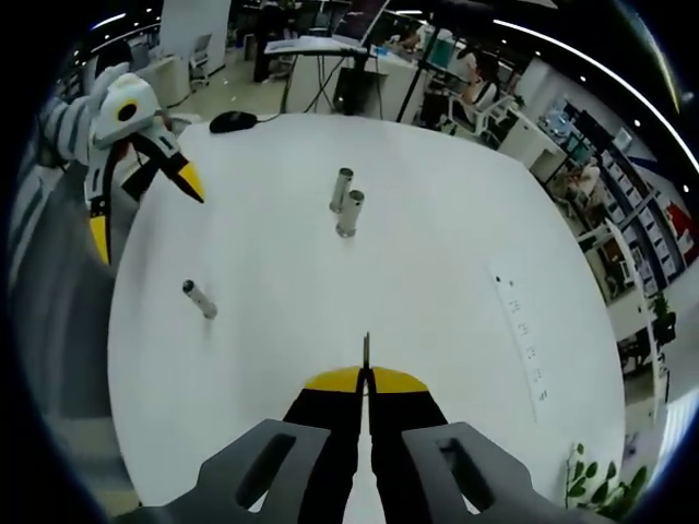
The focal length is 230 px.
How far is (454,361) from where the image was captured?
0.251m

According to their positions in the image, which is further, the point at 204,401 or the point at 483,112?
the point at 483,112

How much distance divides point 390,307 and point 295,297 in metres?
0.110

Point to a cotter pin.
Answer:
[368, 353]

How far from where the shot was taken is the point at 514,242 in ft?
1.332

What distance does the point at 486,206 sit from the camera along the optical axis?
440 mm

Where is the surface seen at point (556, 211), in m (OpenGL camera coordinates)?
(0.719, 0.204, -0.607)

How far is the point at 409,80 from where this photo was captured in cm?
141.5

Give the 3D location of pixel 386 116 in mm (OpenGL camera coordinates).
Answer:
(226, 1340, -1746)

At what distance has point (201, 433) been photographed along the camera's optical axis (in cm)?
14.3

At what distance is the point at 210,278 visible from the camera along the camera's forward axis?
0.230 metres

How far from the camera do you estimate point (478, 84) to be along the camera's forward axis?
1.207m

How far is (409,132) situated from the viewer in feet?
1.730

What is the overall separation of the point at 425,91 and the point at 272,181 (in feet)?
6.789

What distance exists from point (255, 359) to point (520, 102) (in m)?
4.558

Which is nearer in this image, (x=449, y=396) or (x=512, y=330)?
(x=449, y=396)

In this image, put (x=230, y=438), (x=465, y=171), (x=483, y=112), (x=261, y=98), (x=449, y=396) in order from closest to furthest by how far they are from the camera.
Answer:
1. (x=230, y=438)
2. (x=449, y=396)
3. (x=465, y=171)
4. (x=483, y=112)
5. (x=261, y=98)

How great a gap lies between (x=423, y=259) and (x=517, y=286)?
0.197 m
